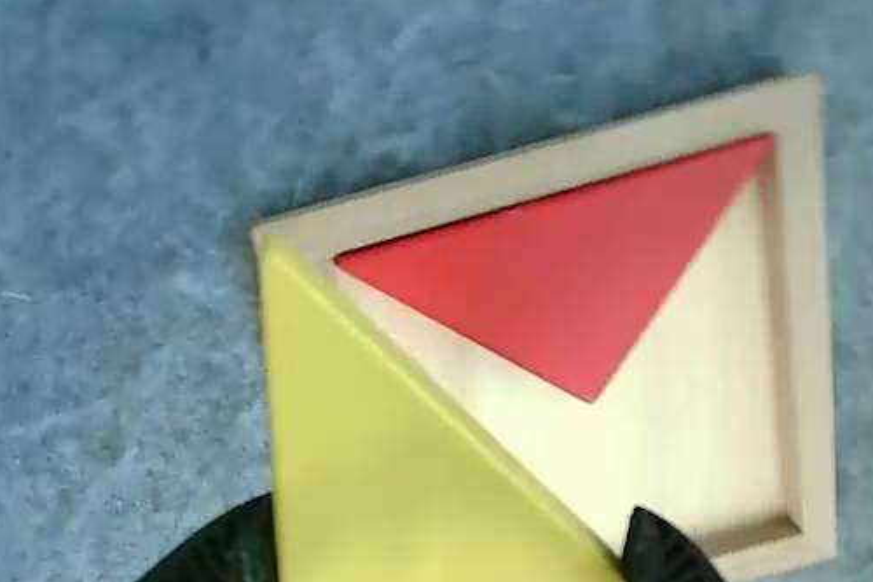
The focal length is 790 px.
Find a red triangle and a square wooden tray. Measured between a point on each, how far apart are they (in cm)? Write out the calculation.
Red triangle: pixel (564, 289), depth ≈ 16.9 cm
Square wooden tray: pixel (807, 304), depth ≈ 17.9 cm
Difference across the image ≈ 5.7 cm
Depth difference = 17.9 - 16.9 = 1.0 cm
Total distance = sqrt(difference across the image^2 + depth difference^2) = sqrt(5.7^2 + 1.0^2) = 5.8 cm
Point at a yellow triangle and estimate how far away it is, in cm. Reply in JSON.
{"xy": [390, 551], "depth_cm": 11.1}
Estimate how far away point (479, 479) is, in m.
0.106
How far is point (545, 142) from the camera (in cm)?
16.5
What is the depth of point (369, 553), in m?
0.111
